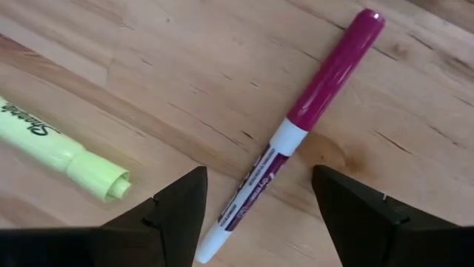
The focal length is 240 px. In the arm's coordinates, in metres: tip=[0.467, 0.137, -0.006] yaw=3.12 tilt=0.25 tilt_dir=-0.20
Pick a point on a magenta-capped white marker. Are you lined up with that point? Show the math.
Magenta-capped white marker: pixel (296, 135)
Going straight down, the gripper lands at: (264, 174)
Offset right in the image ~ 0.013 m
Offset up in the image ~ 0.023 m
Image right, in the arm's axes = (cos(yaw), sin(yaw)) = (cos(3.12), sin(3.12)) = (-1.000, 0.022)
Image up, in the arm's axes = (-sin(yaw), cos(yaw)) = (-0.022, -1.000)
Move = offset right * image right + offset up * image up = 0.013 * (-1.000, 0.022) + 0.023 * (-0.022, -1.000) = (-0.014, -0.023) m
New position = tip + move = (0.467, 0.137) + (-0.014, -0.023) = (0.453, 0.114) m
Distance to move = sqrt((-0.014)**2 + (-0.023)**2) = 0.027 m
Lined up (within 0.02 m)? 0.027 >= 0.02, so no
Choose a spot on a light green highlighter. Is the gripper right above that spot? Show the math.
Light green highlighter: pixel (63, 151)
Going straight down, the gripper lands at: (264, 174)
Offset right in the image ~ -0.092 m
Offset up in the image ~ 0.009 m
Image right, in the arm's axes = (cos(yaw), sin(yaw)) = (cos(3.12), sin(3.12)) = (-1.000, 0.022)
Image up, in the arm's axes = (-sin(yaw), cos(yaw)) = (-0.022, -1.000)
Move = offset right * image right + offset up * image up = -0.092 * (-1.000, 0.022) + 0.009 * (-0.022, -1.000) = (0.092, -0.011) m
New position = tip + move = (0.467, 0.137) + (0.092, -0.011) = (0.559, 0.126) m
Distance to move = sqrt(0.092**2 + (-0.011)**2) = 0.093 m
Lined up (within 0.02 m)? 0.093 >= 0.02, so no
